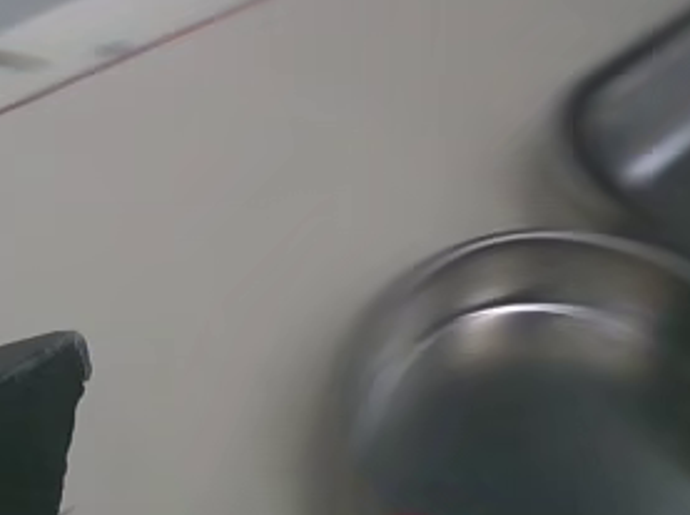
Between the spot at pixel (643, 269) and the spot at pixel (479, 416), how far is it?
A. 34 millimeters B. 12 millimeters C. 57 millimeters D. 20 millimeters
C. 57 millimeters
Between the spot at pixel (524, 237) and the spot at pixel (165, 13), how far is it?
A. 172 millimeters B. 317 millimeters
A. 172 millimeters
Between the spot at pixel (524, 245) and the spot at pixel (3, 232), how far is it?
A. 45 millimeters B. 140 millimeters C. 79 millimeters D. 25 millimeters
B. 140 millimeters
